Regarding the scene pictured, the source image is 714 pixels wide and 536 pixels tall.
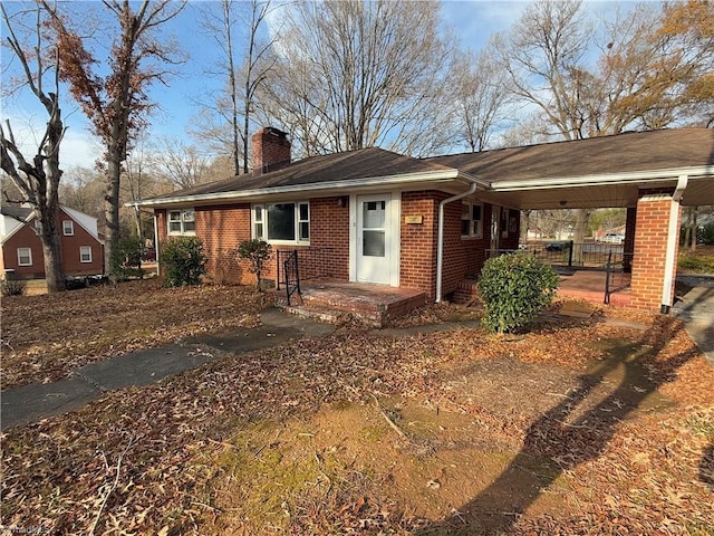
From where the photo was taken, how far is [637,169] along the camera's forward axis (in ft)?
19.0

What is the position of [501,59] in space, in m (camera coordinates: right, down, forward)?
(9.15, -13.17, 22.28)

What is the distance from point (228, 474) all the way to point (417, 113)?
21551 millimetres

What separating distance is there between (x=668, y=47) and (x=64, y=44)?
26300 millimetres

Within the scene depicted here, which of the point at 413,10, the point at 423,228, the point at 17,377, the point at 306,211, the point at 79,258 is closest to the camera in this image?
the point at 17,377

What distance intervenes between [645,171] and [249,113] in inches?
828

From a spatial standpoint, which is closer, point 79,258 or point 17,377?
point 17,377

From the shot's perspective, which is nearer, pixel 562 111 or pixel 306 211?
pixel 306 211

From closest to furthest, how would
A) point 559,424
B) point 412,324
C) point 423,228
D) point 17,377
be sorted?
1. point 559,424
2. point 17,377
3. point 412,324
4. point 423,228

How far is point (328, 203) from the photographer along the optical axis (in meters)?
8.41

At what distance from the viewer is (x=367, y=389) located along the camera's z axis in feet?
11.5

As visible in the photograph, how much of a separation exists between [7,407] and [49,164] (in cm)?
1106

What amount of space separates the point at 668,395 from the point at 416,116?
66.0 ft

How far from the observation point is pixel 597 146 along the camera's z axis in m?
8.55

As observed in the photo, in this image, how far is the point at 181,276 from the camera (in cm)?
1007

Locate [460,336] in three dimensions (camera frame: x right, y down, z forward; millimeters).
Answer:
(1521, 1011, 5188)

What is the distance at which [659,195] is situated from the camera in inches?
244

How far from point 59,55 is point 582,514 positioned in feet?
55.4

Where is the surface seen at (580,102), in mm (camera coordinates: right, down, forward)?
(13286, -9840, 20906)

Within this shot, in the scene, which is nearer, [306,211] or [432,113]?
[306,211]

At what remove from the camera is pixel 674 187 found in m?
6.11

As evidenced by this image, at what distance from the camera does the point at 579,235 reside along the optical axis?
74.6ft

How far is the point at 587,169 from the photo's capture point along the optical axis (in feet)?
21.7
